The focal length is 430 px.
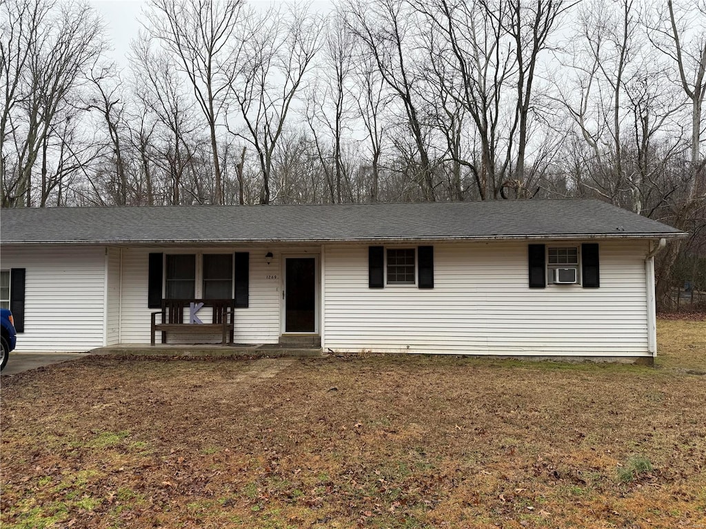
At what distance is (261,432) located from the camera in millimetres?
4410

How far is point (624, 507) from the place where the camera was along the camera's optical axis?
292 cm

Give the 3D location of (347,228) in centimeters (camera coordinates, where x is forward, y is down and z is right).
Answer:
(912, -76, -12)

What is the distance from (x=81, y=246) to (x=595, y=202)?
1170 centimetres

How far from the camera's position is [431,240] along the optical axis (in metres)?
8.21

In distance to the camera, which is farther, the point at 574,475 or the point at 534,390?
the point at 534,390

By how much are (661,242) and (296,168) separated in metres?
20.4

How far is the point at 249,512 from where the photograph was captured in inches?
113

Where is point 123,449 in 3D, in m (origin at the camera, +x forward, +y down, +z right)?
(3.97, 1.69, -2.10)

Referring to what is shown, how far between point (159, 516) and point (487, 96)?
71.3ft

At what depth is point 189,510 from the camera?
290 cm

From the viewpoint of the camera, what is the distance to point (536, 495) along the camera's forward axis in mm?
3096

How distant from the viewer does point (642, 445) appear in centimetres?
400

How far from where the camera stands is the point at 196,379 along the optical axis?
22.5ft

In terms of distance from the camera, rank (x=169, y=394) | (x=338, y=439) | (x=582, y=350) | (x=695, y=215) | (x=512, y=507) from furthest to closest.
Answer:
(x=695, y=215)
(x=582, y=350)
(x=169, y=394)
(x=338, y=439)
(x=512, y=507)

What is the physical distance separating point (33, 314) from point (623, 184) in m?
23.3

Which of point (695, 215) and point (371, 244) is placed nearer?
point (371, 244)

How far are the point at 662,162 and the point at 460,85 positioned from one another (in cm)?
941

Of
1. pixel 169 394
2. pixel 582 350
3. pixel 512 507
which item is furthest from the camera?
pixel 582 350

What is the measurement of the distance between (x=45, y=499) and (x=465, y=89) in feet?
71.2

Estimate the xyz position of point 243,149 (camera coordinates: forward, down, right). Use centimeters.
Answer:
(2364, -625, -599)

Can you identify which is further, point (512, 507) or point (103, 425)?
point (103, 425)

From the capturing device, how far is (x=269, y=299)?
9.57 m
